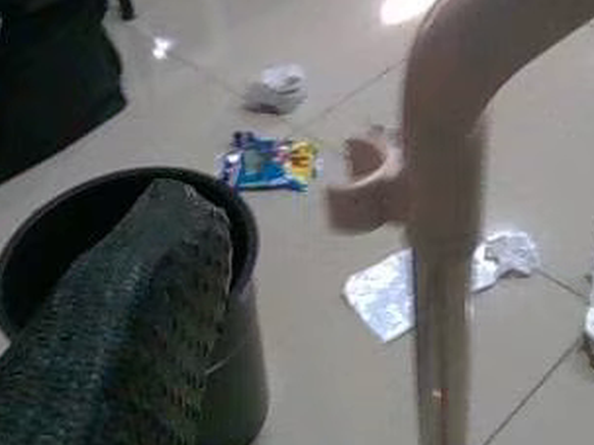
i need the depth for pixel (40, 257)
=> 78.3 cm.
Compute the norm of the vector from pixel (191, 300) to pixel (434, 422).
=> 16.8 cm.
Which is farther from the spot the photo was taken from, pixel (434, 422) or pixel (273, 177)?
=> Pixel (273, 177).
How much distance separates the camera from pixel (502, 251)?
=> 99.6 cm.
what depth is pixel (191, 300) at
=> 8.6 cm.
Identify the one closer to the camera: pixel (210, 279) or pixel (424, 91).
=> Pixel (210, 279).
Estimate how far pixel (424, 91) lies from pixel (40, 257) in the physical scene.
=> 68.9 cm.
